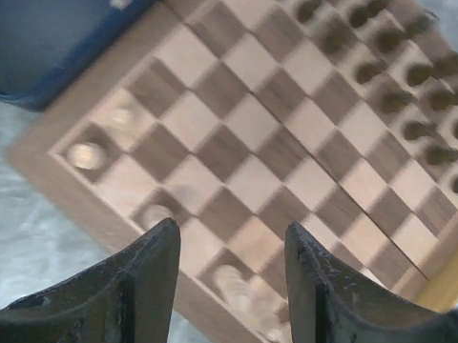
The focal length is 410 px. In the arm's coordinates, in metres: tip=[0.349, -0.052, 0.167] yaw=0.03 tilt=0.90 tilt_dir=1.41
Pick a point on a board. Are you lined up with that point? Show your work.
Board: pixel (237, 131)
Spot straight below the gripper: (193, 200)
Gap right in the picture ~ 0.029 m
Gap up in the picture ~ 0.048 m
Picture right, in the arm's axes = (cos(yaw), sin(yaw)) = (cos(0.03), sin(0.03)) = (1.000, 0.030)
Picture up, in the arm's axes = (-sin(yaw), cos(yaw)) = (-0.030, 1.000)
Move = gap right * picture right + gap up * picture up = 0.029 * (1.000, 0.030) + 0.048 * (-0.030, 1.000) = (0.028, 0.049) m
Goal = tip + move = (0.349, -0.052) + (0.028, 0.049) = (0.377, -0.003) m
Length of the move = sqrt(0.028**2 + 0.049**2) = 0.056 m
Lined up (within 0.02 m)? 0.056 >= 0.02, so no
